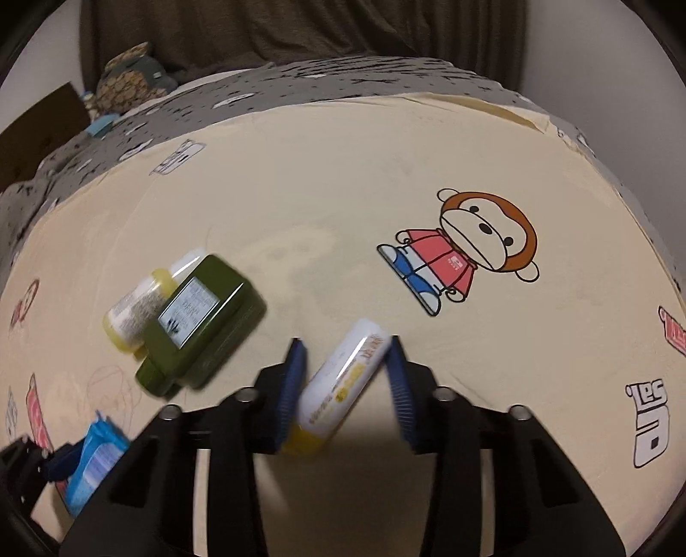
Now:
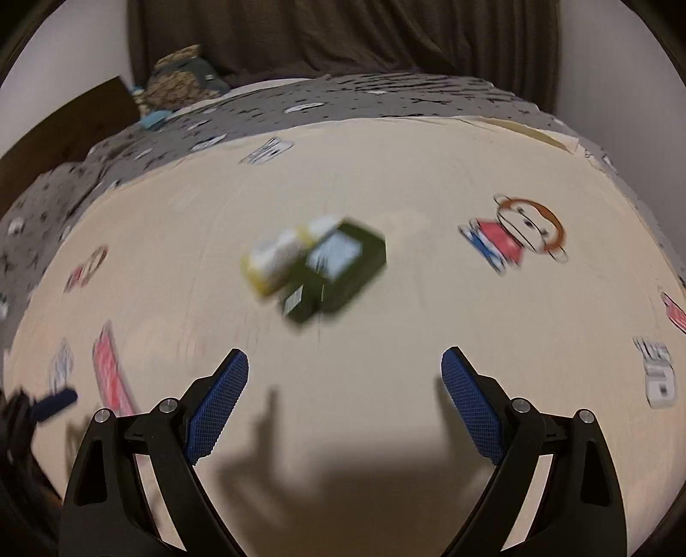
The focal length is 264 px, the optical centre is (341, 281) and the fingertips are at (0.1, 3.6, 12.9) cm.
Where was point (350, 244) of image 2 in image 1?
[204, 297]
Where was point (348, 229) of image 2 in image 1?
[209, 271]
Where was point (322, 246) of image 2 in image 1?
[177, 299]
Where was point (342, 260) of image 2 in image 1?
[193, 322]
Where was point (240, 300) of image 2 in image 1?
[119, 362]
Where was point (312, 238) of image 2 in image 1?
[171, 286]
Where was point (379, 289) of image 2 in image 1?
[251, 352]
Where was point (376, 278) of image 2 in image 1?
[252, 334]
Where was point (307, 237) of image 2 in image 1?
[169, 285]
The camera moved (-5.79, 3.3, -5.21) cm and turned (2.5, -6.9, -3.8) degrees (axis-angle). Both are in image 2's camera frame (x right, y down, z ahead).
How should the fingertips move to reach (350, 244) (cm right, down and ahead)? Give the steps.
Match in image 1: (204, 297)
Lens distortion: too large to triangulate
Depth by eye ~ 17.6 cm
Right of the camera = (x - centre x) * depth / focal length = (350 - 341) * 17.6 / 264 = 0.6 cm
Down from the camera = (y - centre y) * depth / focal length = (244 - 281) * 17.6 / 264 = -2.5 cm
From the fingertips = (right, down, depth) - fingertips = (0.6, -2.5, 17.6) - (0.1, 3.6, 12.9) = (0.5, -6.1, 4.7) cm
Would the fingertips close on that exact spot? no
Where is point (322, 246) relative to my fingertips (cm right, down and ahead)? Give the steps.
Match in image 1: (177, 299)
Lens distortion: too large to triangulate
Depth by eye ~ 17.8 cm
Right of the camera = (x - centre x) * depth / focal length = (322 - 341) * 17.8 / 264 = -1.3 cm
Down from the camera = (y - centre y) * depth / focal length = (246 - 281) * 17.8 / 264 = -2.4 cm
From the fingertips = (right, down, depth) - fingertips = (-1.3, -2.4, 17.8) - (0.1, 3.6, 12.9) = (-1.4, -6.0, 4.9) cm
Would the fingertips close on that exact spot? no
